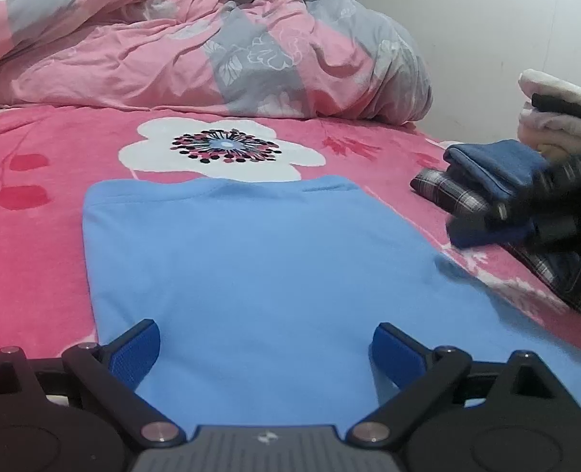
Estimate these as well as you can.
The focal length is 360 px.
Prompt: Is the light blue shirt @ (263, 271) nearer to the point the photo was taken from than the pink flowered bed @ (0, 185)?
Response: yes

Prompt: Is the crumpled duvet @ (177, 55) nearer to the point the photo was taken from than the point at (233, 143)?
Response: no

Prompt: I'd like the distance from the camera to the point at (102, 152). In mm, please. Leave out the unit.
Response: 339

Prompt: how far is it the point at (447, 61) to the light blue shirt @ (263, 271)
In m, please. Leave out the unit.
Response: 1.753

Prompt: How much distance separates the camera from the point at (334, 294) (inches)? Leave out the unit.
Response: 7.4

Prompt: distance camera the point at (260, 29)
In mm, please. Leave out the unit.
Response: 590

